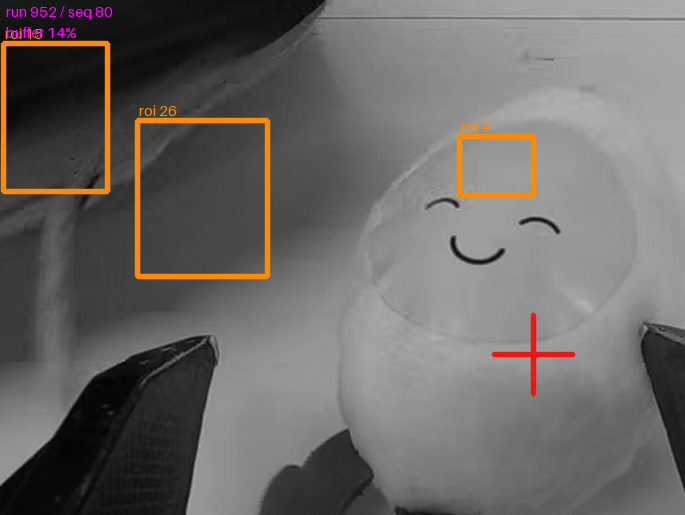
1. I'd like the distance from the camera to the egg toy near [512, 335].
9.5 cm
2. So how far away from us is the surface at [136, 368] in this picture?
8.1 cm
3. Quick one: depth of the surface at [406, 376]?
9.7 cm
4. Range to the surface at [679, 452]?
8.7 cm
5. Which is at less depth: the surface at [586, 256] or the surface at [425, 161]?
the surface at [586, 256]
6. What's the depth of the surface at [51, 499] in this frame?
6.1 cm
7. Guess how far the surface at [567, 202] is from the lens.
11.0 cm
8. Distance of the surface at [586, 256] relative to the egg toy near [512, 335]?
2.1 cm
